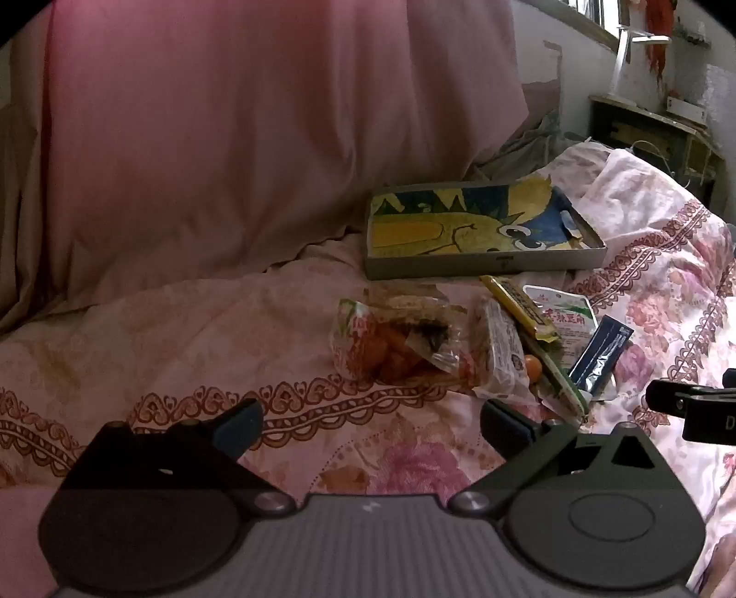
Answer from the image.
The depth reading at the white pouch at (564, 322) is 35.3 cm.
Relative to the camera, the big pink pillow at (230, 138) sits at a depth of 45.3 cm.
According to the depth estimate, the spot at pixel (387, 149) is 55.4 cm from the camera.
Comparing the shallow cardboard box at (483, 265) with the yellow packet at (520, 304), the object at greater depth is the shallow cardboard box.
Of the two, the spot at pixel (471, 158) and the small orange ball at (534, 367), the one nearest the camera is the small orange ball at (534, 367).
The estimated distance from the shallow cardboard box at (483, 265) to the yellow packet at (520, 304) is 10.2 cm.
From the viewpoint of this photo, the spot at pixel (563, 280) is 42.2 cm away.
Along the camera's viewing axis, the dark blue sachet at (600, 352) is 31.4 cm out.
